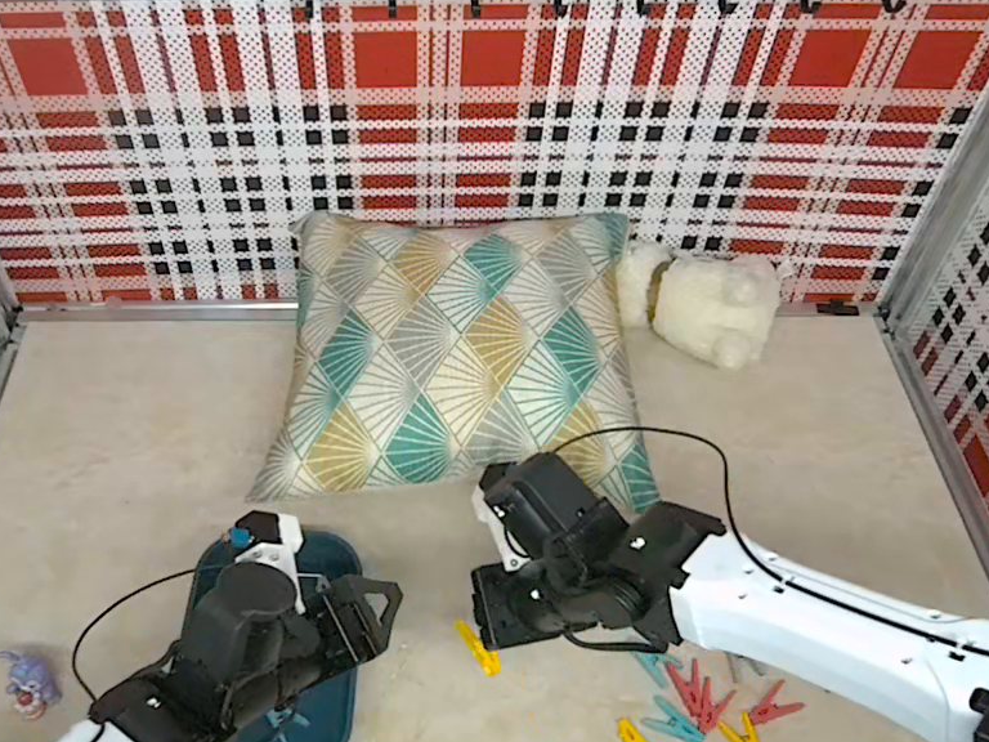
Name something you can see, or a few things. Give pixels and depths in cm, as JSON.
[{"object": "teal clothespin pile", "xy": [670, 722], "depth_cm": 88.1}, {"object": "white plush teddy bear", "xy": [699, 312], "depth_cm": 113.0}]
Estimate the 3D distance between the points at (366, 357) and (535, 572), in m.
0.344
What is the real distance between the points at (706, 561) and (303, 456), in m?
0.474
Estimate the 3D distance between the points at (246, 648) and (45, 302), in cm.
80.9
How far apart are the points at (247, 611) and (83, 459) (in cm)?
54.5
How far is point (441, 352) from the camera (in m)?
0.967
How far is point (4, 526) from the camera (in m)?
1.039
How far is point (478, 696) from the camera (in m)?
0.899
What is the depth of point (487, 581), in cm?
74.7
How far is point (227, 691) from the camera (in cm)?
62.6
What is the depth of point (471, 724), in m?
0.889
